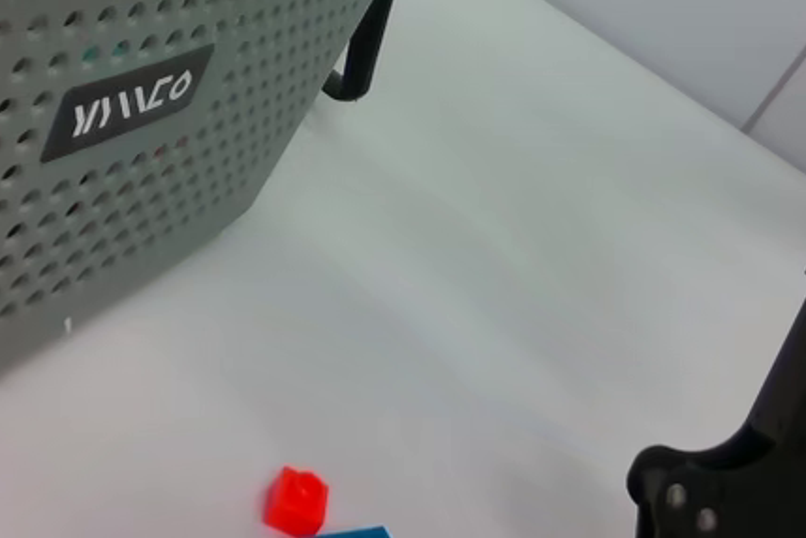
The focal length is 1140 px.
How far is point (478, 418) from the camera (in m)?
0.420
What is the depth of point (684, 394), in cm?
51.0
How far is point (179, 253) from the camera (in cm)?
38.8
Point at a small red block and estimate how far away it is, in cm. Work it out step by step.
Position in the image: (295, 503)
Opposite edges: (290, 535), (303, 471)
Size in the image = sqrt((303 - 290)**2 + (535 - 471)**2) = 65 px
Real size ~ 1.8 cm
Depth = focal length * real size / size in the image = 1140 * 1.8 / 65 = 31.6 cm
